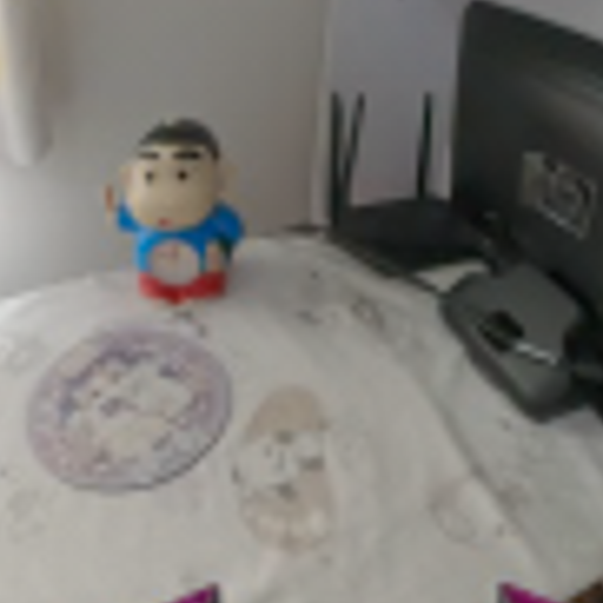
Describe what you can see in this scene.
A cartoon boy figure with a blue top and red base stands on a table covered with a pale printed cloth. To the right are a black device with upright antennas and the dark back of a screen on a stand. A light wall is behind them, and two purple tips show at the bottom edge.

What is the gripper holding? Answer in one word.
Nothing

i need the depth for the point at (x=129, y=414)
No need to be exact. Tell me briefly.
Somewhere near 573 millimeters.

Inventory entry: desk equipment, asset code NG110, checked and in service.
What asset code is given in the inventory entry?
NG110

